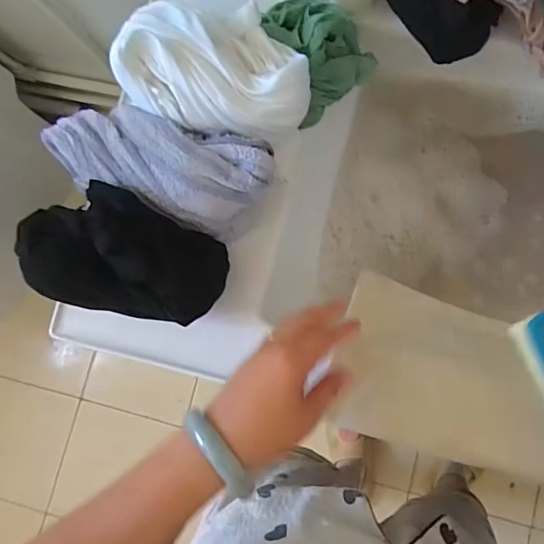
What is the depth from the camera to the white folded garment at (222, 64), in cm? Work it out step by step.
Opposite edges: (110, 47), (310, 80)
True span across the line of sight ≈ 17.1 cm
Span in pixels = √((310 - 110)² + (80 - 47)²) = 203 px
Focal length ≈ 470 px
Depth = focal length · true span / span in pixels = 470 · 17.1 / 203 = 39.6 cm
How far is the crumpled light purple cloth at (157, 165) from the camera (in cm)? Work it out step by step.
Opposite edges: (48, 127), (259, 201)
True span across the line of sight ≈ 19.1 cm
Span in pixels = √((259 - 48)² + (201 - 127)²) = 224 px
Depth = focal length · true span / span in pixels = 470 · 19.1 / 224 = 40.1 cm
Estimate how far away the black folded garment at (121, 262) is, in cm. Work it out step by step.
Opposite edges: (17, 226), (226, 278)
True span across the line of sight ≈ 17.9 cm
Span in pixels = √((226 - 17)² + (278 - 226)²) = 215 px
Depth = focal length · true span / span in pixels = 470 · 17.9 / 215 = 39.1 cm
